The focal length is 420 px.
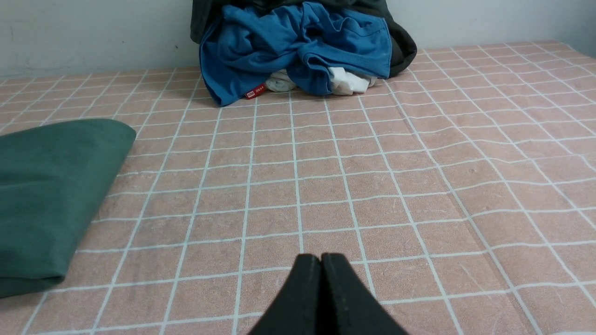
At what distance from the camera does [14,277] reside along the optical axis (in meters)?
0.294

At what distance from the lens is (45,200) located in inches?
13.63

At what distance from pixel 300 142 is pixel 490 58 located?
407 mm

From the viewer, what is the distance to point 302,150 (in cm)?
47.5

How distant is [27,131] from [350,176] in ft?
1.082

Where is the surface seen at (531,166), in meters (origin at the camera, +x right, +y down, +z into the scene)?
(0.228, -0.008, 0.431)

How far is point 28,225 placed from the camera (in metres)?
0.321

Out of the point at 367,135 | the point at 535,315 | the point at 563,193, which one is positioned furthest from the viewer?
the point at 367,135

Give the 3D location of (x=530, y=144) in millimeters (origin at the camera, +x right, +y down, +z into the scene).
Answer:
(245, -34, 466)

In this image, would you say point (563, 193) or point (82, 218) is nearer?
point (82, 218)

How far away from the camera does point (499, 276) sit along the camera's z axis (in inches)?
12.34

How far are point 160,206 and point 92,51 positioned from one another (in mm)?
464

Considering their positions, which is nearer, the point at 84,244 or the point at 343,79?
the point at 84,244

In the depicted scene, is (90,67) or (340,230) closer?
(340,230)

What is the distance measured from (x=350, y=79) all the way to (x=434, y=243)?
29.9cm

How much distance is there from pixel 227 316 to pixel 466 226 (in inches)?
8.25

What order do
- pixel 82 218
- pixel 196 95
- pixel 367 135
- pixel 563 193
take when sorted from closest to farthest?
pixel 82 218 → pixel 563 193 → pixel 367 135 → pixel 196 95

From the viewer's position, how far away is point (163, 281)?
0.322 metres

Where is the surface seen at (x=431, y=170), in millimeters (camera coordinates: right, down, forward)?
(128, -5, 433)

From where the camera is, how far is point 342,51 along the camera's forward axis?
57.5 cm

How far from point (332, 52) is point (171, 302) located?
39.2cm

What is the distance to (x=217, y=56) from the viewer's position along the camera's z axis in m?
0.584

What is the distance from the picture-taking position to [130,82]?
0.685 meters
